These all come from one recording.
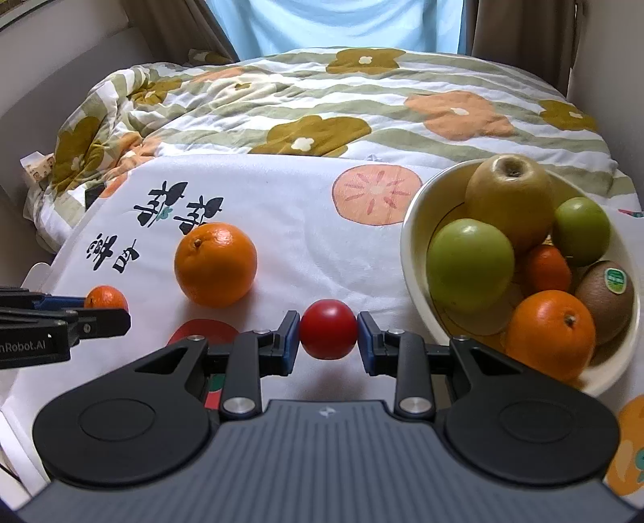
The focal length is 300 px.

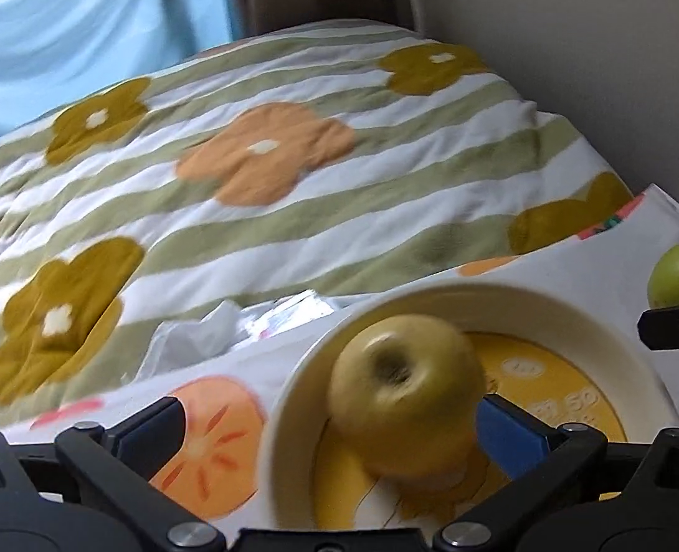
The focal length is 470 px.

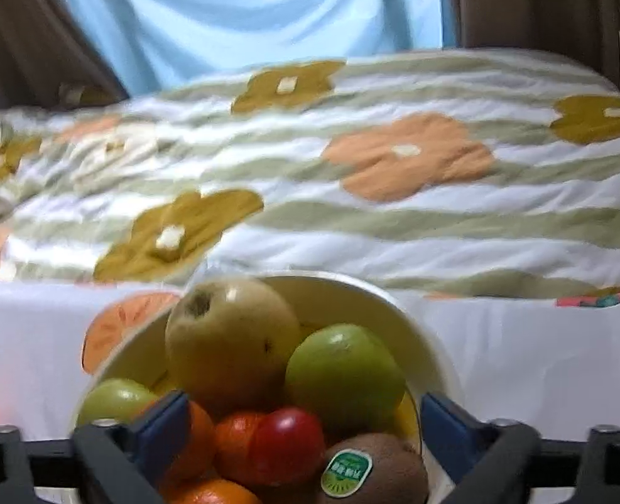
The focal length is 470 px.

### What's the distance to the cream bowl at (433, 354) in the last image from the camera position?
The camera is 0.210 m from the cream bowl at (433, 354) in the last image.

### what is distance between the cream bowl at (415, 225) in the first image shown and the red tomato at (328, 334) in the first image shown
About 0.101 m.

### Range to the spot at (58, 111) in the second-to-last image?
It's roughly 0.957 m from the lens.

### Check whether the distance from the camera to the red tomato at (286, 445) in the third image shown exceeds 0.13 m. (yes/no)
yes

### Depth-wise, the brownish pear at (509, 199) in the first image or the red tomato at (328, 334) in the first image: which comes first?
The red tomato is in front.

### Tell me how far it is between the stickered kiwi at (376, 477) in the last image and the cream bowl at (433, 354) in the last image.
Looks like 0.070 m.

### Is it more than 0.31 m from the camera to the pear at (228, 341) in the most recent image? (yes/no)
no

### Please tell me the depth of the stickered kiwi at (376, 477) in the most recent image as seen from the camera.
Around 0.160 m.

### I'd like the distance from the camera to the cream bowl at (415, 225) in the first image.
The depth is 0.191 m.

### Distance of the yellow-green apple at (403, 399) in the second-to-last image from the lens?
The yellow-green apple at (403, 399) in the second-to-last image sits about 0.176 m away.

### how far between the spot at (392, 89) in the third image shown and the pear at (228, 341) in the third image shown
Looks like 0.877 m.

